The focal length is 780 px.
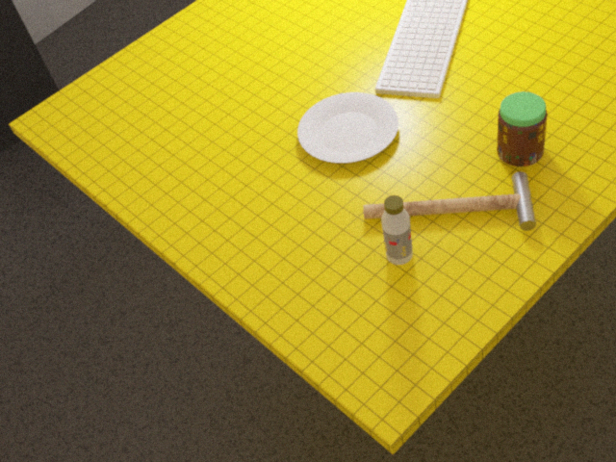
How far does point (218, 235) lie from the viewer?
1.404 m

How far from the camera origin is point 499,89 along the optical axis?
5.018 feet

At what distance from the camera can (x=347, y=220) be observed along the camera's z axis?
137.6 centimetres

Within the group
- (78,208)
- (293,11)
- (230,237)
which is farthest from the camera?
(78,208)

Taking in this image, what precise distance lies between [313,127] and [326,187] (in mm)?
155

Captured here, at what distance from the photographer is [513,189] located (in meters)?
1.344

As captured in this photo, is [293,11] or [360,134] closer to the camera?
[360,134]

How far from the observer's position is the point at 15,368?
2.354m

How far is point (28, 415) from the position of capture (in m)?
2.242

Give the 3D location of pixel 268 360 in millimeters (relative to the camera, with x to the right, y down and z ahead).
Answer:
(-113, 368, 2229)

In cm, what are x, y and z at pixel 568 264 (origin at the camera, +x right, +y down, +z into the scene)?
(42.2, 5.4, 126.4)

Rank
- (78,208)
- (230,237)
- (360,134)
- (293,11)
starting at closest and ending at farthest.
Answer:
(230,237) → (360,134) → (293,11) → (78,208)

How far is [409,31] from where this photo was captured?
1663mm

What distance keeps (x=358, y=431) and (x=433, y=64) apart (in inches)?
38.82

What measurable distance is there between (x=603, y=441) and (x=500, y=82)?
0.965 meters

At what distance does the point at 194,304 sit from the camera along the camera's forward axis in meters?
2.397

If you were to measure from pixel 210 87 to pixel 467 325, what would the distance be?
79.7 cm

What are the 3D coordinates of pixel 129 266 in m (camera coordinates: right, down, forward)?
(-0.576, 0.113, 2.539)

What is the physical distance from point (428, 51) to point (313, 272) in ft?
1.917

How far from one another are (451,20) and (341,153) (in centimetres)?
43.0

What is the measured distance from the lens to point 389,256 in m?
1.293

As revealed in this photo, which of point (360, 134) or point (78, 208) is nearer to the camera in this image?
point (360, 134)
